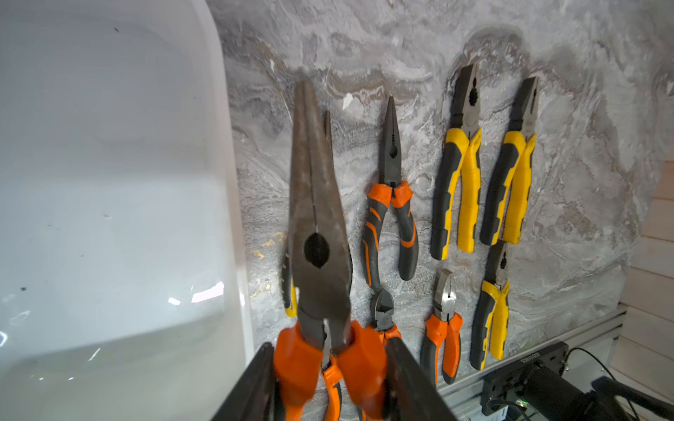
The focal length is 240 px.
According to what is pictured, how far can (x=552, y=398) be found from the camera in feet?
1.150

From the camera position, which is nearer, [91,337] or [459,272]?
[91,337]

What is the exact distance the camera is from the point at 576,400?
1.095ft

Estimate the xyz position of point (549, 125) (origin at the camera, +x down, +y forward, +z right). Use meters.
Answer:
(-0.102, 0.284, 0.264)

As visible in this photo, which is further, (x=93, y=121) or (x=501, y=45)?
(x=501, y=45)

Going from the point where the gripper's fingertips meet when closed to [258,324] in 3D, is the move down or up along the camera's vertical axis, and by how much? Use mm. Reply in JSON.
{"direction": "down", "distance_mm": 39}

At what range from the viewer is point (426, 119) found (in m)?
0.221

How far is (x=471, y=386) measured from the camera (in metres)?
0.353

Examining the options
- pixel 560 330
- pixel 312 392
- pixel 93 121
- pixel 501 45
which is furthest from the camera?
pixel 560 330

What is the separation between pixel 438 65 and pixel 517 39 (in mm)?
102

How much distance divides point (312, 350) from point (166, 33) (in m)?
0.185

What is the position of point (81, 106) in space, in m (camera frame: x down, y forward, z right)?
(-0.060, 0.138, -0.146)

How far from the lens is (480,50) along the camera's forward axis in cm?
22.6

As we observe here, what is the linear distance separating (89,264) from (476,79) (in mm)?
334

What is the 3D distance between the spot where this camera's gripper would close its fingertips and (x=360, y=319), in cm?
16.3

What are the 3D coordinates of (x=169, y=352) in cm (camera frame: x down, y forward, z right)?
(10.2, 18.6, -12.8)

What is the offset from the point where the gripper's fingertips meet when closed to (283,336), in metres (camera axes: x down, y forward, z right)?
(-0.013, -0.017, -0.016)

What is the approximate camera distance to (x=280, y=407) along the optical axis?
8.0 centimetres

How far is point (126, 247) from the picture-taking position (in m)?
0.161

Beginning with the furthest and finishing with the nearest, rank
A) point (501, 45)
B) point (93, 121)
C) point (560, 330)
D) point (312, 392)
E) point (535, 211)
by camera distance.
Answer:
1. point (560, 330)
2. point (535, 211)
3. point (501, 45)
4. point (93, 121)
5. point (312, 392)

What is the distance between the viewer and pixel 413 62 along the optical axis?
0.204m

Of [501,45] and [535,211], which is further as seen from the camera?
[535,211]

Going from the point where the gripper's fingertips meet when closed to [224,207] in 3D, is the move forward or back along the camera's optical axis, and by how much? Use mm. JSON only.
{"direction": "forward", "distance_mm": 82}

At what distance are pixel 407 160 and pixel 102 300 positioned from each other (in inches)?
10.26

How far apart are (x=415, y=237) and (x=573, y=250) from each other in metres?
0.337

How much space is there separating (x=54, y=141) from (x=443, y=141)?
11.45 inches

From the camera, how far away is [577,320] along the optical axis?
1.407ft
